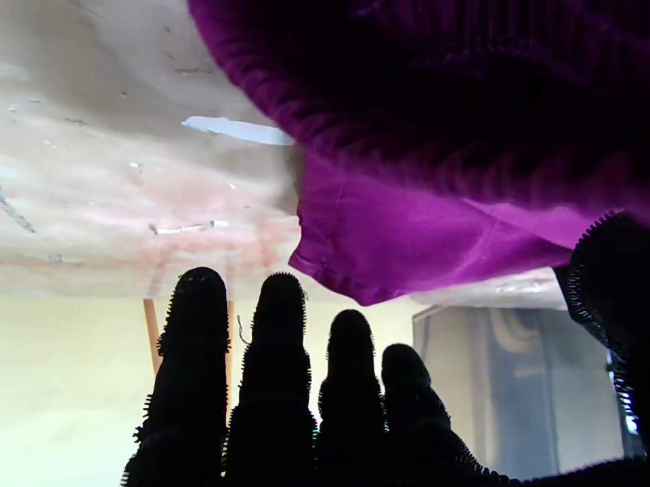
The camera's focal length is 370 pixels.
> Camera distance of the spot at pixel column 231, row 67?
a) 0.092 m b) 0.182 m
a
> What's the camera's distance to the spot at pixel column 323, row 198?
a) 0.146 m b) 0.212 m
a
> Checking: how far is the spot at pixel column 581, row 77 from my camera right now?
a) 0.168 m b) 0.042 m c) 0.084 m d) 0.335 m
c
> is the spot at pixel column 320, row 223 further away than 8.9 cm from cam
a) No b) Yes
b
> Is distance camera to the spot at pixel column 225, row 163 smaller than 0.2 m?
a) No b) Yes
b
